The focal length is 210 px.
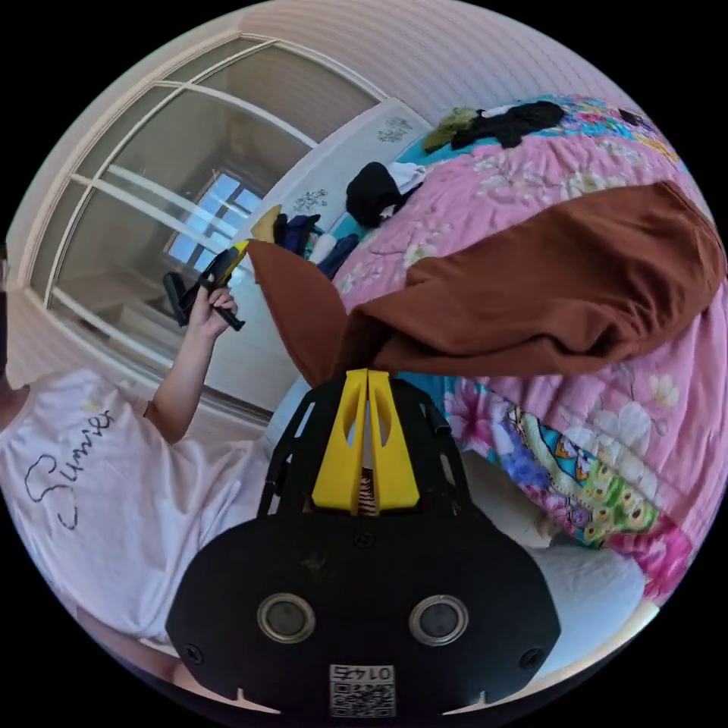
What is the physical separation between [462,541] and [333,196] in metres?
1.537

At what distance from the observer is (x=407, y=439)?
0.078 metres

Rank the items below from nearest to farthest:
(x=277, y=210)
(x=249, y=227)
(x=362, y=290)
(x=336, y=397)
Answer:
(x=336, y=397)
(x=362, y=290)
(x=277, y=210)
(x=249, y=227)

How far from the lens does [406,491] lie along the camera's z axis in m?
0.060

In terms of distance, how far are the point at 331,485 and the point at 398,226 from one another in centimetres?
70.7

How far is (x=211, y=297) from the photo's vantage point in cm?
30.7

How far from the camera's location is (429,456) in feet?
0.232

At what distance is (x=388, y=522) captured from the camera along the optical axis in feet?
0.156

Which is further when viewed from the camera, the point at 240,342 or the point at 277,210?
the point at 240,342

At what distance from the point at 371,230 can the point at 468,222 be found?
49.8 cm

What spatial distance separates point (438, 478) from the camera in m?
0.063

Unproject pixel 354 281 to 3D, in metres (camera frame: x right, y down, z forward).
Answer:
(-0.020, -0.263, 0.597)

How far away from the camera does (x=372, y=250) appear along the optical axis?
59.7 centimetres

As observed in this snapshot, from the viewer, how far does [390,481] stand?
0.209ft

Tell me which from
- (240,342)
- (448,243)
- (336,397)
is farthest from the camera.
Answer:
(240,342)

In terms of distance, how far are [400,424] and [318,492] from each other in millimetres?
41

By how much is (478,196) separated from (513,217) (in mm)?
149

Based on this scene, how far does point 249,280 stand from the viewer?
1156 millimetres

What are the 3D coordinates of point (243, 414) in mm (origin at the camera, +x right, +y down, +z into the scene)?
(-876, 321, 1431)

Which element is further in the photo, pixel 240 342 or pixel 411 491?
pixel 240 342

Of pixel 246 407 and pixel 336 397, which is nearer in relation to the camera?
pixel 336 397

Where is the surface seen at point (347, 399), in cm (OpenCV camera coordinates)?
(-0.6, 1.3, 9.7)

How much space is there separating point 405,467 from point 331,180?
157.6 centimetres
